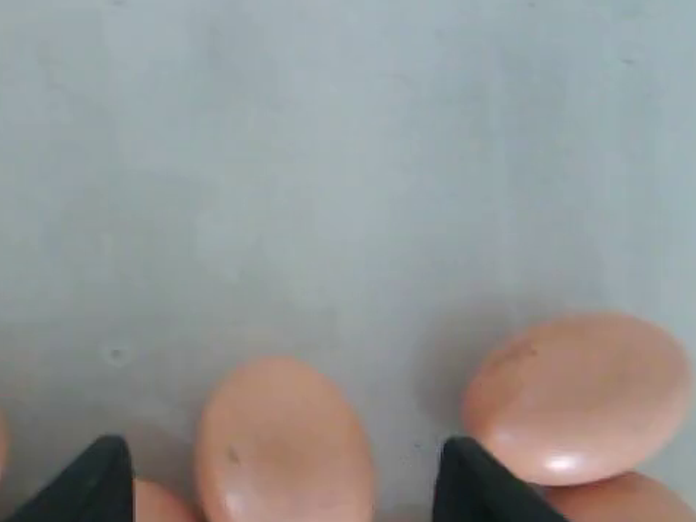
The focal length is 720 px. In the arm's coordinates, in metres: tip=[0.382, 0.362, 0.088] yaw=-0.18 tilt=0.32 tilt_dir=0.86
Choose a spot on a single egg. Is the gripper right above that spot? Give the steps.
Single egg: pixel (288, 487)
Spot straight below the gripper: (254, 421)
Gap right in the image ~ 0.008 m
Gap up in the image ~ -0.014 m
Image right, in the arm's axes = (cos(yaw), sin(yaw)) = (cos(-0.18), sin(-0.18)) = (0.984, -0.179)
Image up, in the arm's axes = (-sin(yaw), cos(yaw)) = (0.179, 0.984)
Move = gap right * image right + gap up * image up = 0.008 * (0.984, -0.179) + (-0.014) * (0.179, 0.984) = (0.005, -0.015) m
New position = tip + move = (0.382, 0.362) + (0.005, -0.015) = (0.387, 0.347) m
Distance to move = sqrt(0.005**2 + (-0.015)**2) = 0.016 m
Lined up (within 0.02 m)? 0.016 < 0.02, so yes
